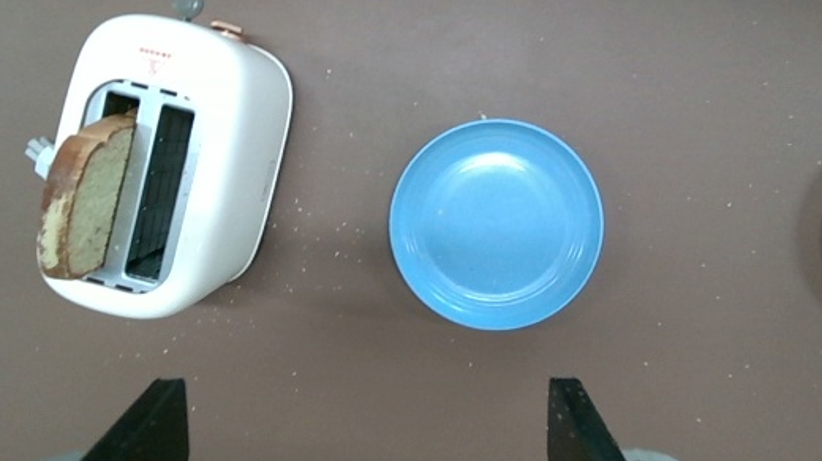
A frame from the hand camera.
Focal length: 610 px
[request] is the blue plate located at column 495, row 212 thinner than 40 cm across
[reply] Yes.
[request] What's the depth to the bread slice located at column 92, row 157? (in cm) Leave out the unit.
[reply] 38.4
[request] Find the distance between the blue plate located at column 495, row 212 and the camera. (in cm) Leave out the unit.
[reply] 58.5
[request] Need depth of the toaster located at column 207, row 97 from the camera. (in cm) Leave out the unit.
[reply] 43.3
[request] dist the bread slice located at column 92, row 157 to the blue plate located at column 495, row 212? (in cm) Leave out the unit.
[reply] 35.0
